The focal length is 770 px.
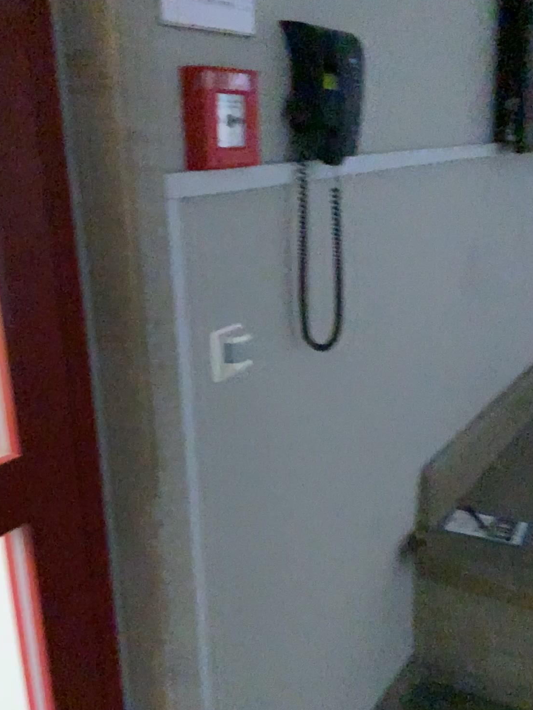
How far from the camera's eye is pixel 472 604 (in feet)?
6.64

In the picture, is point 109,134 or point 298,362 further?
point 298,362

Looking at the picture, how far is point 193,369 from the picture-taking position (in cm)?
119

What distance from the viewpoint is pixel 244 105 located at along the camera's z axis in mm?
1129

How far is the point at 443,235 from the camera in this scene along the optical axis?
214 cm

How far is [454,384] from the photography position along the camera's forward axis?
238 centimetres

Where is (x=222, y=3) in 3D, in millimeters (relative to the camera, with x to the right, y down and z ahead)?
(-64, -509, 1129)

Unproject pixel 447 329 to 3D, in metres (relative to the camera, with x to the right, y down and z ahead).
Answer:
(0.53, -0.07, 2.26)

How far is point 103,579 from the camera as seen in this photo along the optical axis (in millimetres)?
1120

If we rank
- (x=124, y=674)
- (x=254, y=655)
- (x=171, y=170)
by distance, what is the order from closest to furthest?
(x=171, y=170)
(x=124, y=674)
(x=254, y=655)

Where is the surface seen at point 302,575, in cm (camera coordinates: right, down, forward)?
(7, 46, 160)

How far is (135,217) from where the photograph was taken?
999mm

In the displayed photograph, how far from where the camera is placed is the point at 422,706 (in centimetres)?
203

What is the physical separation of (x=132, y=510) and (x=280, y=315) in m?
0.49

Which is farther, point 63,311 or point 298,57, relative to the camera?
point 298,57

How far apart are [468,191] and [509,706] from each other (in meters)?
1.43

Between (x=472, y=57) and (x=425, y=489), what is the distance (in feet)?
4.00

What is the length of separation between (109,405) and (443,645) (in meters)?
1.43

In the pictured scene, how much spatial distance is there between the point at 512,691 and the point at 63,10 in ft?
6.22

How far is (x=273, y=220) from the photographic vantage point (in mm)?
1343

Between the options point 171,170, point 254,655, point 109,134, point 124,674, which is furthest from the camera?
point 254,655

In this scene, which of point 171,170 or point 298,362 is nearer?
point 171,170

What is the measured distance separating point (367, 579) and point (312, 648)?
282 mm
